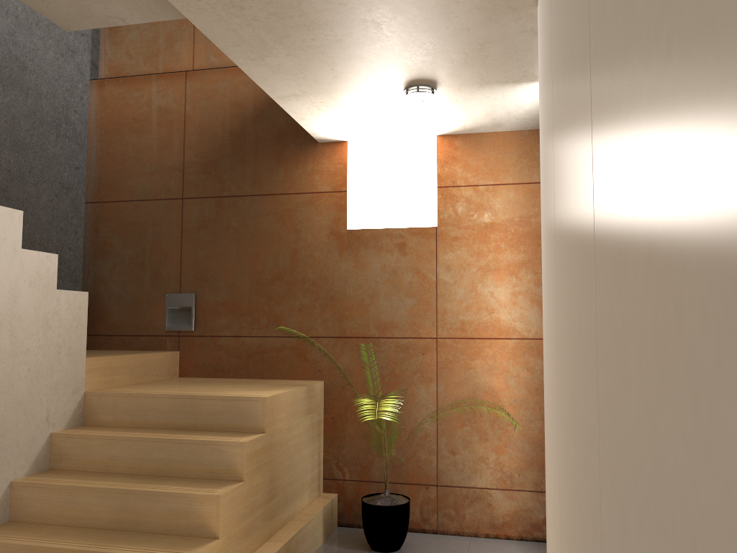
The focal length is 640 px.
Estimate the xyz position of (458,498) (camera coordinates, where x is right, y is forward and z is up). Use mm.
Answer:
(559, 3950, -1374)

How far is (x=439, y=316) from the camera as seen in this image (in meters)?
4.07

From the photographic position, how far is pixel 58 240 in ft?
14.5

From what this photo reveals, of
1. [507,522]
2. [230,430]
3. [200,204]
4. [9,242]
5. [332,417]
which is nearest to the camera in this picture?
[9,242]

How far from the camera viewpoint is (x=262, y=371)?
14.1 ft

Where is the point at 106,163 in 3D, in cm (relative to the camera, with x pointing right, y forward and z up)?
(-192, 469, 83)

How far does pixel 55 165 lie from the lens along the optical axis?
4413mm

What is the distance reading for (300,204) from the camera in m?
4.33

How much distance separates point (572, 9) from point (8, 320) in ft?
9.25

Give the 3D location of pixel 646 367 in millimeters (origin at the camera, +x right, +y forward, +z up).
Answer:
(223, 512, -73)

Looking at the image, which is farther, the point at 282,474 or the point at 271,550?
the point at 282,474

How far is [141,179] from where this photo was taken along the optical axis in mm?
4620

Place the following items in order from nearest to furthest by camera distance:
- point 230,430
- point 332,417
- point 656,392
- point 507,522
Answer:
point 656,392
point 230,430
point 507,522
point 332,417

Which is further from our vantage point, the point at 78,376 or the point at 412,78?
the point at 78,376

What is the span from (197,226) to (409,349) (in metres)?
1.72

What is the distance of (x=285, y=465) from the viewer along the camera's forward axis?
3.48 meters

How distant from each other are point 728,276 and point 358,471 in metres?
4.00

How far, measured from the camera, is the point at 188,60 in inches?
186

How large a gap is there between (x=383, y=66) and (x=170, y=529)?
2313 mm

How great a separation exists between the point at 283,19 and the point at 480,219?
1.93 meters

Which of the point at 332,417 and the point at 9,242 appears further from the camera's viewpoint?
the point at 332,417

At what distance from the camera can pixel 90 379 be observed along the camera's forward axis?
351 centimetres

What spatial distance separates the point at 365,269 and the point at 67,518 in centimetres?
220
